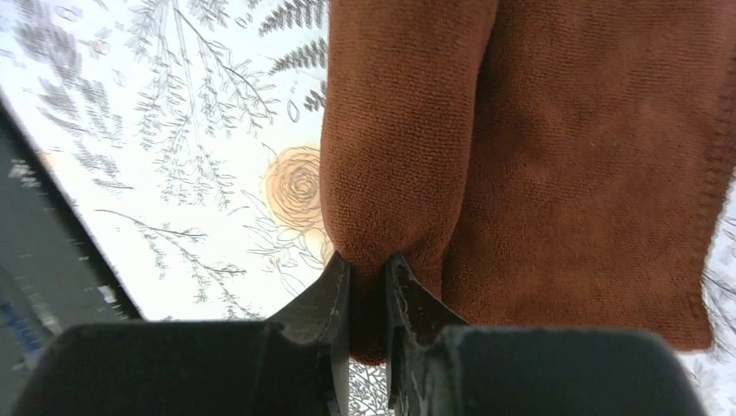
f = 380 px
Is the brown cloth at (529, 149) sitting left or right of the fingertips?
Hmm, right.
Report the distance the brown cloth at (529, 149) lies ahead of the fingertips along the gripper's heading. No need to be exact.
About 3 centimetres, forward only.
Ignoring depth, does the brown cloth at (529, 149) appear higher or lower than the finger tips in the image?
The brown cloth at (529, 149) is higher in the image.
